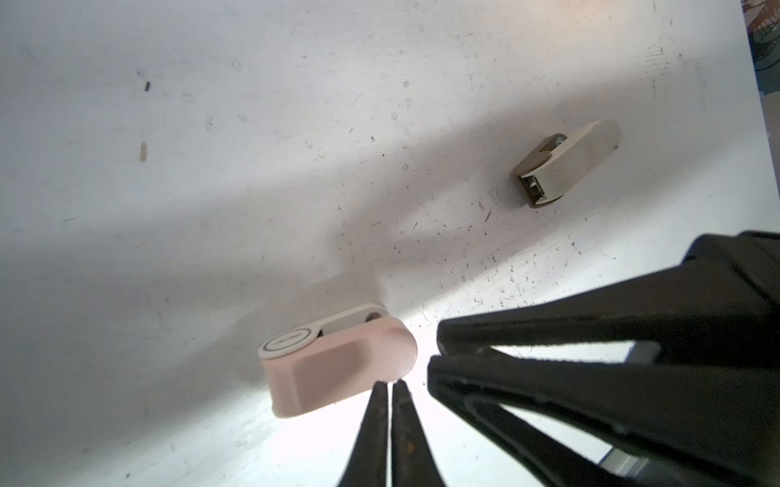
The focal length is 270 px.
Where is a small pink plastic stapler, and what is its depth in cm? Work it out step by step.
Location: (337, 362)
Endpoints: (268, 382), (409, 331)
Size in the image = √((409 - 268)² + (382 - 331)²) = 150 px
Real size ≈ 6.1 cm
Depth = focal length · real size / size in the image = 270 · 6.1 / 150 = 11.0 cm
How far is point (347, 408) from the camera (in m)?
0.146
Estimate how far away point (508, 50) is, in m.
0.200
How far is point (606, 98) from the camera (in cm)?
24.1
